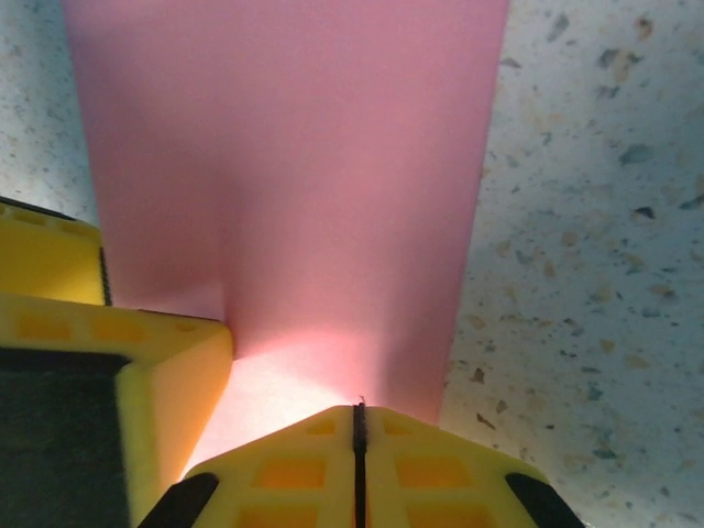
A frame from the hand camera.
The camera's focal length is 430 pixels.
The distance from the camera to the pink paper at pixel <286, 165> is 9 centimetres.
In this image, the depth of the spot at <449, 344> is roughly 8 centimetres.
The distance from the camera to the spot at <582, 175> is 6 centimetres.
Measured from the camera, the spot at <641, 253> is 6 centimetres away.
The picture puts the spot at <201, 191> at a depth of 10 centimetres.
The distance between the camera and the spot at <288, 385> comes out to 11 centimetres.
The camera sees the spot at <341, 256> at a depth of 9 centimetres.
